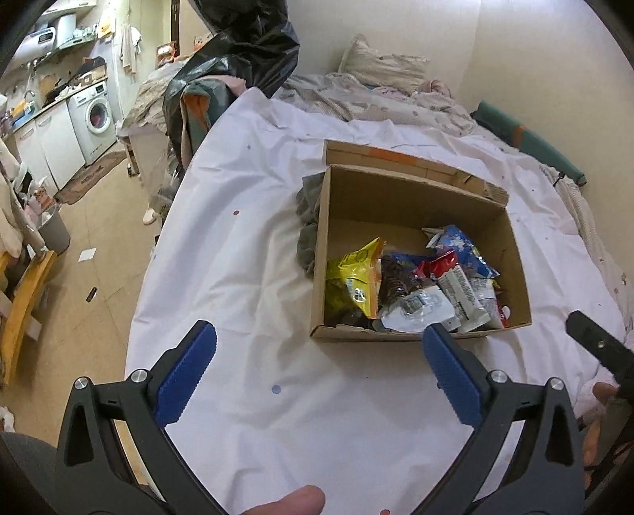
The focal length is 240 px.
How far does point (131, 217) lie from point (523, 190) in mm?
1806

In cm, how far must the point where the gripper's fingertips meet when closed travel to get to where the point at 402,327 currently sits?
12.0

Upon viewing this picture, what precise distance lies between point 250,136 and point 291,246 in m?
0.285

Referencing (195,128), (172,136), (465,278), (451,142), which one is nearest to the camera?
(465,278)

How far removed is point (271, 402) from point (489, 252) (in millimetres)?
376

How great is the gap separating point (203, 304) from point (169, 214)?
174 millimetres

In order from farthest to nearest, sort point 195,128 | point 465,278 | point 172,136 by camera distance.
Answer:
point 172,136 → point 195,128 → point 465,278

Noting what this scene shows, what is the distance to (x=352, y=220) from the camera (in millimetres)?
361

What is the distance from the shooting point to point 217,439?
178 millimetres

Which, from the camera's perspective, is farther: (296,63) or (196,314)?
(296,63)

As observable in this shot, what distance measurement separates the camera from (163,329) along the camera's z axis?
261mm

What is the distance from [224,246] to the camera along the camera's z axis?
35.0 centimetres

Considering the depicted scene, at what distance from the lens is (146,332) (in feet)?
0.820

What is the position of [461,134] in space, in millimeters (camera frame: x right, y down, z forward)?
(650, -545, 878)

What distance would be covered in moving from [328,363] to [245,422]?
0.380ft

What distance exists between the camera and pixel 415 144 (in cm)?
72.1

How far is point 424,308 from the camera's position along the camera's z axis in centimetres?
21.8

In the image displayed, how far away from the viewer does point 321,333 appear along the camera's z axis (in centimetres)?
23.5

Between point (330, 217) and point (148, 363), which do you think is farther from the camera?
point (330, 217)

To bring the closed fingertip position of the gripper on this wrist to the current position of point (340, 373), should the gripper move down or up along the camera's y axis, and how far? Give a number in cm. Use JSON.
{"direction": "down", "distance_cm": 9.9}

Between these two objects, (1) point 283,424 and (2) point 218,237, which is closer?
(1) point 283,424

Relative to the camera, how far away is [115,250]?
0.913 metres

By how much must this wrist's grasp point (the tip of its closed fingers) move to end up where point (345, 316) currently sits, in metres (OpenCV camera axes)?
(0.032, 0.039, 0.148)

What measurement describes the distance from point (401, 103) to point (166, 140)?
3.014ft

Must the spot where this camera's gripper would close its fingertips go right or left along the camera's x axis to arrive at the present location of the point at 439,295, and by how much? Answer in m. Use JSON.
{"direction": "right", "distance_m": 0.124}

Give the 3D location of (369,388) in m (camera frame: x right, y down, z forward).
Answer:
(0.058, 0.151, 0.241)

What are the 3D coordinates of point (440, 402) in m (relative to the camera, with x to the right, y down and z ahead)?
(0.147, 0.179, 0.227)
